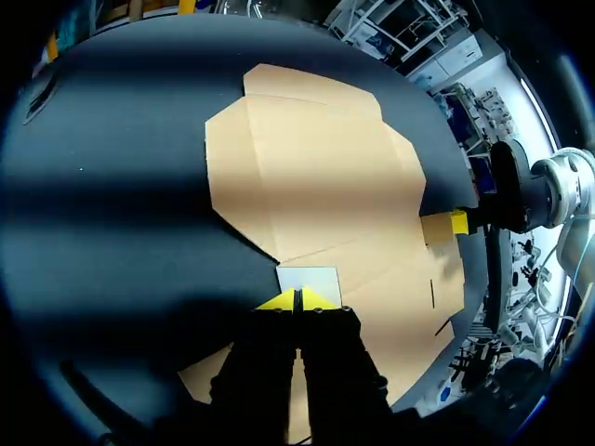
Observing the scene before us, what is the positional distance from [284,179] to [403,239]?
139 mm

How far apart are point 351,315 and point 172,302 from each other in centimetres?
10.0

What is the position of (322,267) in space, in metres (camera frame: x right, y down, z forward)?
(0.016, 0.035, 0.137)

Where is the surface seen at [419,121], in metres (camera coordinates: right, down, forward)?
(0.248, -0.199, 0.313)

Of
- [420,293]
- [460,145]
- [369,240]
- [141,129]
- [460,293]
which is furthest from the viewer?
[460,145]

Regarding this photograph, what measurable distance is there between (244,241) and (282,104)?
123 millimetres

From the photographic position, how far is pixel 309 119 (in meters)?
0.165

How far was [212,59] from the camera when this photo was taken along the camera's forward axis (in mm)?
138

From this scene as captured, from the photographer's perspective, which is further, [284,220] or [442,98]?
[442,98]

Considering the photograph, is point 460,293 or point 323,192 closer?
point 323,192

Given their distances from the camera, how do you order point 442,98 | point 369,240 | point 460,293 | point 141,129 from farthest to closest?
point 442,98, point 460,293, point 369,240, point 141,129

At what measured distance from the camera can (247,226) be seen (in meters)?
0.120

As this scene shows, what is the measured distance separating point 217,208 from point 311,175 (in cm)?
7.7

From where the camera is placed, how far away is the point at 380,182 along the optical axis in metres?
0.189

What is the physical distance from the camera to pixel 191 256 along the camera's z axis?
10.4cm

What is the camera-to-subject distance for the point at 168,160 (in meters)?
0.108

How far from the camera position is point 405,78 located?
38.6cm

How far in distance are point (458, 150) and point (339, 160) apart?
575 mm

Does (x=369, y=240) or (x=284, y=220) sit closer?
(x=284, y=220)

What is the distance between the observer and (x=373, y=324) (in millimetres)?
149

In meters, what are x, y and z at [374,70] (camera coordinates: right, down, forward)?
(0.150, -0.295, 0.288)

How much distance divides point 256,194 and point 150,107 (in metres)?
0.120

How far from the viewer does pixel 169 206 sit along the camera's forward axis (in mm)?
103
